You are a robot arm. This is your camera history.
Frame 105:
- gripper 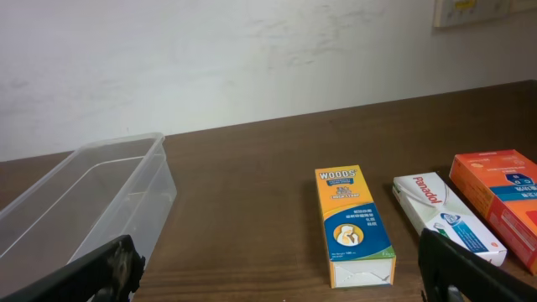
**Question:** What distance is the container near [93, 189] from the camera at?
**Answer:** 406 mm.

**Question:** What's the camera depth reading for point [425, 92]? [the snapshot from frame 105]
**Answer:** 601 mm.

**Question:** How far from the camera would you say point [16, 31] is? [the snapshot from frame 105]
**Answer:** 538 mm.

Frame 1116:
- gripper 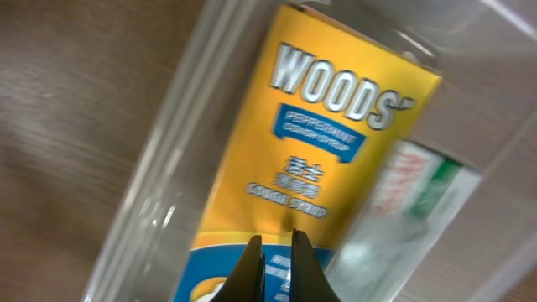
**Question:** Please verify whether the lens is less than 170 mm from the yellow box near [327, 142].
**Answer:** Yes.

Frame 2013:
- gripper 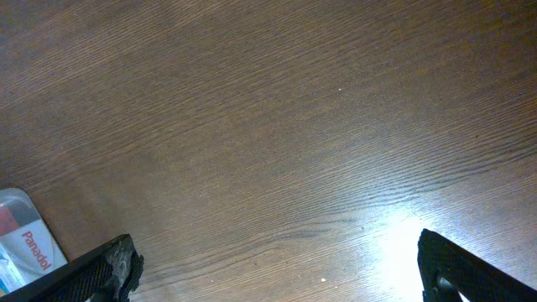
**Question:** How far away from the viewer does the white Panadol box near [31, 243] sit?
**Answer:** 297 mm.

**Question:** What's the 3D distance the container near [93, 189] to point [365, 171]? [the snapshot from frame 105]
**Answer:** 407 mm.

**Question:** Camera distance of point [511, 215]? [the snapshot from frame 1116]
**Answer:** 208 mm.

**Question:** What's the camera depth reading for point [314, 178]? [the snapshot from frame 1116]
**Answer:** 97 mm.

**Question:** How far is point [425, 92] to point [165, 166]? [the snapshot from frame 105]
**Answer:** 563 mm.

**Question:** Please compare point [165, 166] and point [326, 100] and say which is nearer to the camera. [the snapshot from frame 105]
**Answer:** Point [165, 166].

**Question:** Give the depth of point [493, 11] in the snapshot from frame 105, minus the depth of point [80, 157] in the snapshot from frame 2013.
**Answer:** 191 mm.

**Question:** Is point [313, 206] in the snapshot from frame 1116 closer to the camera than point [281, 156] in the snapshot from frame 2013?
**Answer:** Yes.

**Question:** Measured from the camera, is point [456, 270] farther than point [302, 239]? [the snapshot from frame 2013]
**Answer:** No.

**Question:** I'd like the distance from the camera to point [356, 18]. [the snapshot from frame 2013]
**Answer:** 281 mm.

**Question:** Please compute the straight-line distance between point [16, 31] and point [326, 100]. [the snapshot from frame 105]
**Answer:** 650 mm.

